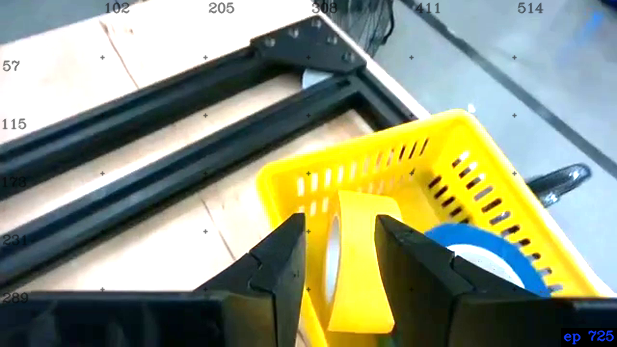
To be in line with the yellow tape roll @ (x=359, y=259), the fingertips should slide 0.8 cm to the right.
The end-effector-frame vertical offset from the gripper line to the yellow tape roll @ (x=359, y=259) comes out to 1.4 cm down.
